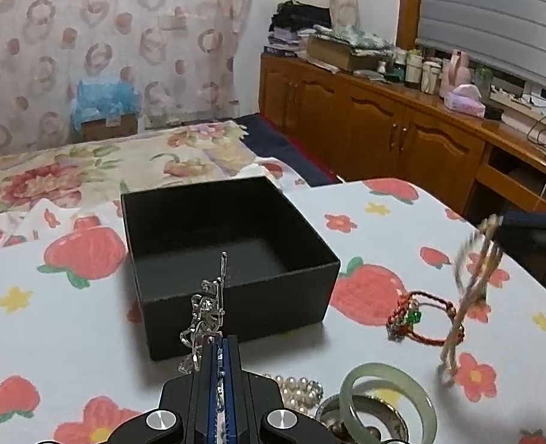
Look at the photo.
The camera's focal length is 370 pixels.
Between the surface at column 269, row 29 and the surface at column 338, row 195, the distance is 82 in.
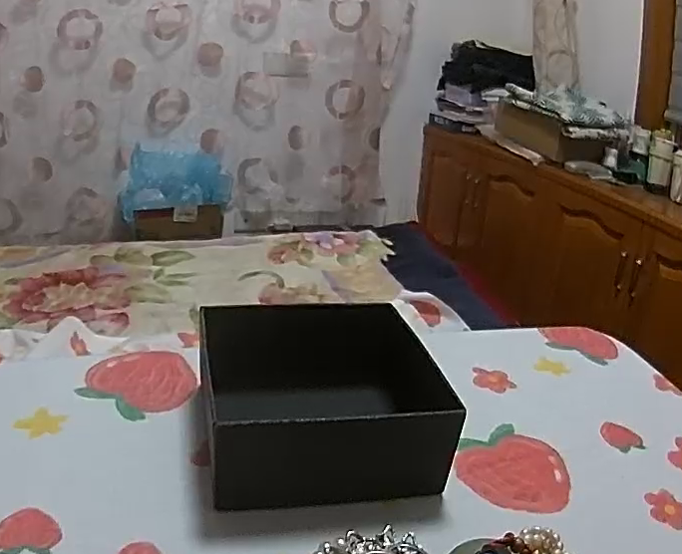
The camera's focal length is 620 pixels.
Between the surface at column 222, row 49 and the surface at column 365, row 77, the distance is 21 in.
